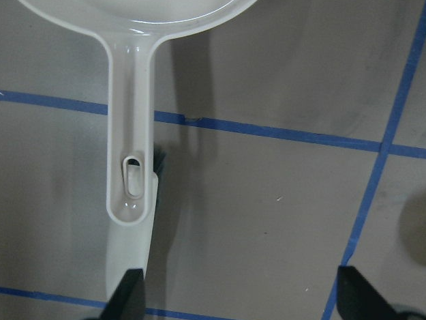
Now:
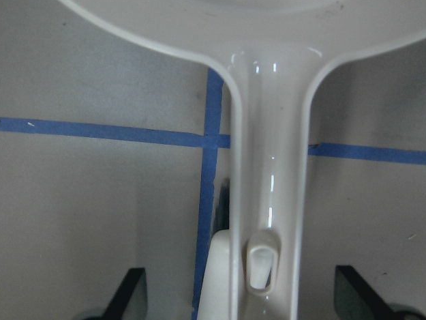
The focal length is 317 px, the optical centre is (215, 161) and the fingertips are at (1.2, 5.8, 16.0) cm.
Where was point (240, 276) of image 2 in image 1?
[120, 182]
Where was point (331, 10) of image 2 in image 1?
[190, 24]
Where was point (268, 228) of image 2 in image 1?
[139, 150]
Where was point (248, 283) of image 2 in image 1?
[126, 189]
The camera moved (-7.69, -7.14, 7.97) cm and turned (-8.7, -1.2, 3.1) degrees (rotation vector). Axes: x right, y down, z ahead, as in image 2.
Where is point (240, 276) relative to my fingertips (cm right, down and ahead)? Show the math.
Match in image 1: (120, 182)
Lens distortion: small
Corrected for the turn = (120, 182) rotated by (8.7, 1.2, -3.1) degrees = (127, 139)
Disparity in y = 139 - 276 = -137 px
Pixels from centre = 139 - 161 = -22 px
Depth = (focal length * move down - pixels from centre * move ahead) / disparity = (317 * (-7.14) - (-22) * 7.97) / (-137) = (-2263.38 - (-175.34)) / (-137) = -2088.04 / (-137) = 15.2 cm
Right of the camera = (x - centre x) * depth / focal length = (240 - 215) * 15.2 / 317 = 1.2 cm
Down from the camera = (y - centre y) * depth / focal length = (276 - 161) * 15.2 / 317 = 5.5 cm
From the fingertips = (right, down, depth) - fingertips = (1.2, 5.5, 15.2) - (1.2, 5.8, 16.0) = (0.0, -0.3, -0.8) cm
Between the fingers? yes
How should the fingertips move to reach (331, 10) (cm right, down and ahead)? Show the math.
Match in image 1: (190, 24)
Lens distortion: small
Corrected for the turn = (190, 24) rotated by (8.7, 1.2, -3.1) degrees = (186, -36)
Disparity in x = 186 - 331 = -145 px
Pixels from centre = 186 - 215 = -29 px
Depth = (focal length * move right - pixels from centre * move ahead) / disparity = (317 * (-7.69) - (-29) * 7.97) / (-145) = (-2437.73 - (-231.13)) / (-145) = -2206.6 / (-145) = 15.2 cm
Right of the camera = (x - centre x) * depth / focal length = (331 - 215) * 15.2 / 317 = 5.6 cm
Down from the camera = (y - centre y) * depth / focal length = (10 - 161) * 15.2 / 317 = -7.2 cm
From the fingertips = (right, down, depth) - fingertips = (5.6, -7.2, 15.2) - (1.2, 5.8, 16.0) = (4.4, -13.0, -0.8) cm
Between the fingers? no
